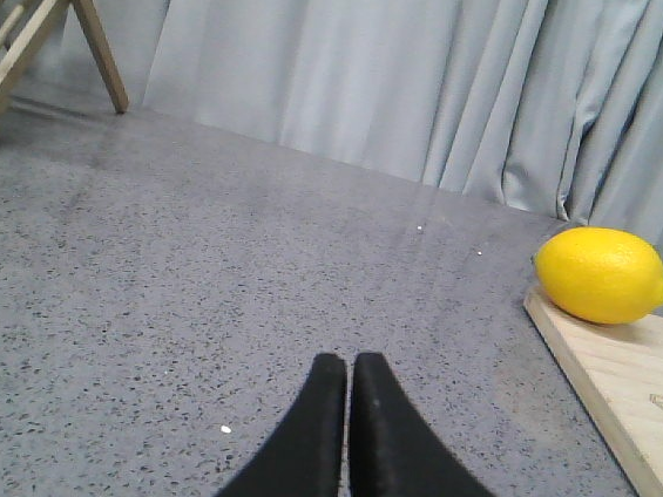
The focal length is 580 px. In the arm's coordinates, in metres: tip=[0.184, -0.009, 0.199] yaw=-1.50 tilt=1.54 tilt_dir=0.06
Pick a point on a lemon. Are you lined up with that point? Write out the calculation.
Lemon: pixel (602, 273)
Where the gripper would land if lowered straight down: below the picture
Error right in the picture ~ 0.187 m
Error up in the picture ~ 0.246 m
Picture right, in the arm's axes = (cos(yaw), sin(yaw)) = (cos(-1.50), sin(-1.50)) = (0.071, -0.997)
Picture up, in the arm's axes = (-sin(yaw), cos(yaw)) = (0.997, 0.071)
Move = error right * picture right + error up * picture up = 0.187 * (0.071, -0.997) + 0.246 * (0.997, 0.071) = (0.259, -0.169) m
Target = tip + move = (0.184, -0.009) + (0.259, -0.169) = (0.443, -0.178) m
Distance to move = sqrt(0.259**2 + (-0.169)**2) = 0.309 m
Lined up (within 0.02 m)? 0.309 >= 0.02, so no
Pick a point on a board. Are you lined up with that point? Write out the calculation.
Board: pixel (647, 376)
Where the gripper would land if lowered straight down: below the picture
Error right in the picture ~ 0.212 m
Error up in the picture ~ 0.198 m
Picture right, in the arm's axes = (cos(yaw), sin(yaw)) = (cos(-1.50), sin(-1.50)) = (0.071, -0.997)
Picture up, in the arm's axes = (-sin(yaw), cos(yaw)) = (0.997, 0.071)
Move = error right * picture right + error up * picture up = 0.212 * (0.071, -0.997) + 0.198 * (0.997, 0.071) = (0.212, -0.197) m
Target = tip + move = (0.184, -0.009) + (0.212, -0.197) = (0.396, -0.206) m
Distance to move = sqrt(0.212**2 + (-0.197)**2) = 0.289 m
Lined up (within 0.02 m)? 0.289 >= 0.02, so no
